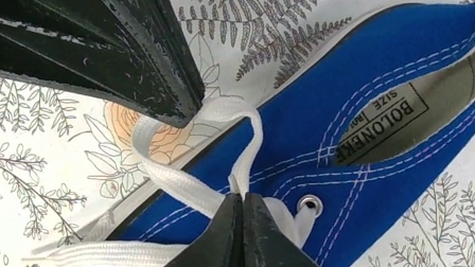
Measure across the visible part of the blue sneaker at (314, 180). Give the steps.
True size ≈ 7.2 cm
Endpoints: (274, 94), (353, 262)
Size in the image = √((353 − 274)² + (262 − 94)²) = 186 px
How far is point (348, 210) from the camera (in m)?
0.170
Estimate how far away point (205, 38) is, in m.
0.217
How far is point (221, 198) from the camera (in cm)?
16.2
